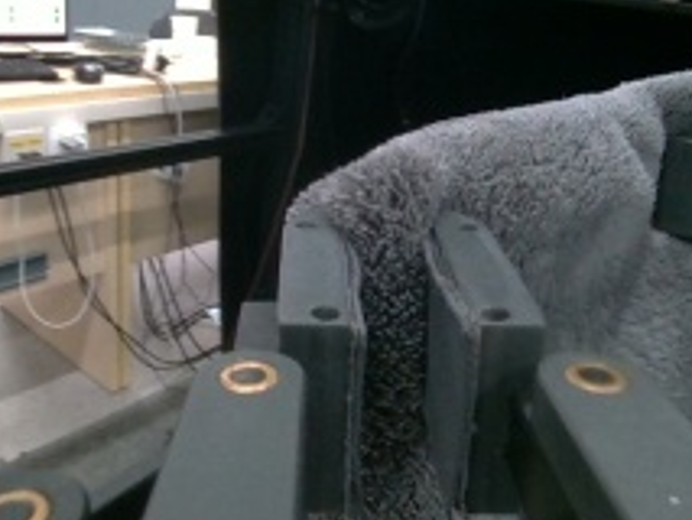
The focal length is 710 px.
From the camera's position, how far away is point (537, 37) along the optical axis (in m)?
1.155

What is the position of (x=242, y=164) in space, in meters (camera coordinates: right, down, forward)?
(-0.201, -0.185, 1.347)

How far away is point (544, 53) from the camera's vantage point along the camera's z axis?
45.47 inches

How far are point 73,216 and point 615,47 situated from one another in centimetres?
108.4

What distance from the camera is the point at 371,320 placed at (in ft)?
0.324

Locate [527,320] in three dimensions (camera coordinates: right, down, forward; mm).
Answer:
(20, 7, 80)

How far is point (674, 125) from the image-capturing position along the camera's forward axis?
0.604ft

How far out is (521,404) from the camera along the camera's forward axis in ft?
0.257

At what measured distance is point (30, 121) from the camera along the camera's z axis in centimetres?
126.9

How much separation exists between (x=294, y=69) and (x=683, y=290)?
1.183 meters

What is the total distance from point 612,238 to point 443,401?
9.8cm

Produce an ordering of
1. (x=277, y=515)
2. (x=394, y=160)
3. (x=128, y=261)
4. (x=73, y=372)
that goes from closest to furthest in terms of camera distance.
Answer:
(x=277, y=515)
(x=394, y=160)
(x=128, y=261)
(x=73, y=372)

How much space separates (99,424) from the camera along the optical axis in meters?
1.592

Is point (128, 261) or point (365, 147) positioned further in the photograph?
point (128, 261)

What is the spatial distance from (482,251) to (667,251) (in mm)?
110

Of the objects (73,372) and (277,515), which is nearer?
(277,515)

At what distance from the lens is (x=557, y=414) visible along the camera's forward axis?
6.9 cm
